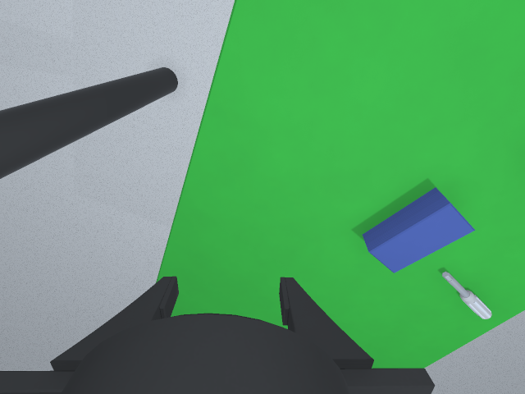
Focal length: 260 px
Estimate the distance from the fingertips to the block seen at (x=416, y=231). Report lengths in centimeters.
~23.5 centimeters
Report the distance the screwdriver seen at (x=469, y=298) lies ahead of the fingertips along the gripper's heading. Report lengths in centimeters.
~15.8 centimeters
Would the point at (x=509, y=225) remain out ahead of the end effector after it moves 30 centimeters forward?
No
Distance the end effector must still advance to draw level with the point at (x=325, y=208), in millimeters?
~178 millimeters
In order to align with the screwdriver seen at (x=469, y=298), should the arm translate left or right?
Right
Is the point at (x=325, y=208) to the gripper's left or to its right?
Right
